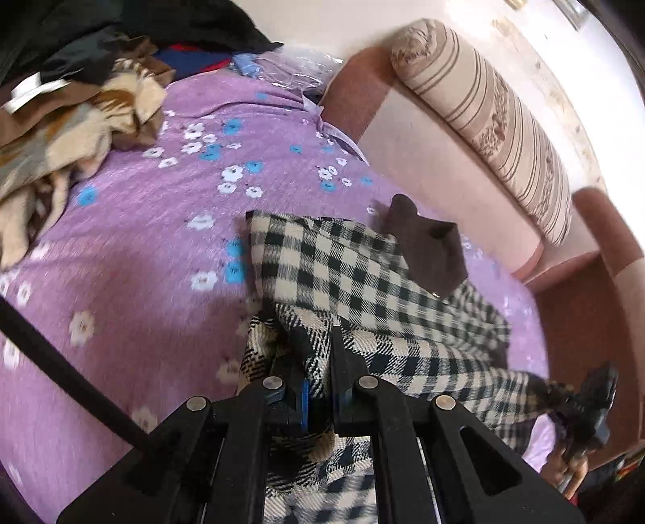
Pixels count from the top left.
Input: how far away is the spot at pixel (228, 113) from the camera in this shot
Answer in inches.
Output: about 11.0 inches
Input: depth of the checked coat at (363, 278)
Answer in inches.
Output: about 8.7 inches
Input: Which object has the greater depth, the spot at pixel (370, 155) or the spot at pixel (277, 238)?
Output: the spot at pixel (370, 155)
Input: Between the checked coat at (363, 278) and the spot at pixel (277, 238), how far is it? Answer in inches.
Output: about 3.3 inches
Input: Along the viewing direction, how far away is the spot at pixel (240, 308)? Answer in inches.
Output: about 7.4 inches
Input: Can you tell if the spot at pixel (163, 255) is closer to the camera than the spot at pixel (406, 412)? Reply YES or NO.
Output: NO
